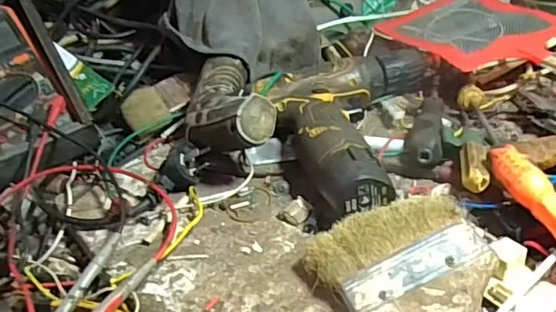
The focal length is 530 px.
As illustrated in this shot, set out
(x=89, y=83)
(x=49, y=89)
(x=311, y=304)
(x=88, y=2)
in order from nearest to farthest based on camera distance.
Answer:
(x=311, y=304) → (x=49, y=89) → (x=89, y=83) → (x=88, y=2)

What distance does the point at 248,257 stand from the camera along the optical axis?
0.37m

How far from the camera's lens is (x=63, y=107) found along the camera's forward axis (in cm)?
48.8

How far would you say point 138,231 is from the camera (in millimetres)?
407

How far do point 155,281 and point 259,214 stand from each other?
9.5 centimetres

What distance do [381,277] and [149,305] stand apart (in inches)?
5.91

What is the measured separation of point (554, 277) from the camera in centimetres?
32.0

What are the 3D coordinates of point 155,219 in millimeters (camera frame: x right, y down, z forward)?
(-96, 50, 413)

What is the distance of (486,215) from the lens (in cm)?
37.6

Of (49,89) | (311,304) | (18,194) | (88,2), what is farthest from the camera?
(88,2)

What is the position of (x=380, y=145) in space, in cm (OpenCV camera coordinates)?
(8.7, -0.9, 44.9)

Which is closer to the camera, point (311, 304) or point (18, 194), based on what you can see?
point (311, 304)

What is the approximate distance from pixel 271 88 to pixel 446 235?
0.715 ft

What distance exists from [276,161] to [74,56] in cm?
26.0

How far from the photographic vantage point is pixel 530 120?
479 mm

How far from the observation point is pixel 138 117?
53.0 cm

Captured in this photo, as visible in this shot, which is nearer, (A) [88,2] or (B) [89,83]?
(B) [89,83]

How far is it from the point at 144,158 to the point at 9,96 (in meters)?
0.14

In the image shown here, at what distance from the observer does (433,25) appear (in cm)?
59.9

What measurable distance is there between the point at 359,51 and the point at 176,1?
19.4cm

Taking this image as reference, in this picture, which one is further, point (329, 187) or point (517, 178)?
point (329, 187)

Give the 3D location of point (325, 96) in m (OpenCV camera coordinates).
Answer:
(0.042, -0.052, 0.469)

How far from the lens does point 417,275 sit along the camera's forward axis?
0.31 meters
